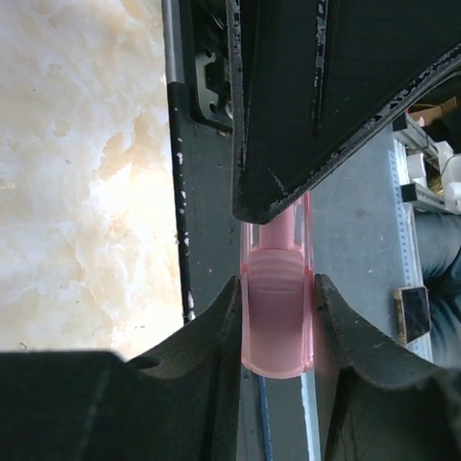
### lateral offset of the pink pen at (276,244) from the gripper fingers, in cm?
Left: 0.2 centimetres.

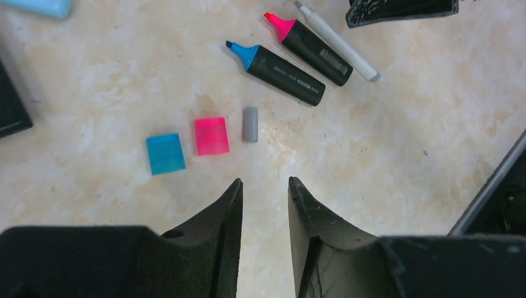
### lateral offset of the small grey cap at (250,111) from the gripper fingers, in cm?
Left: 1.5 centimetres.

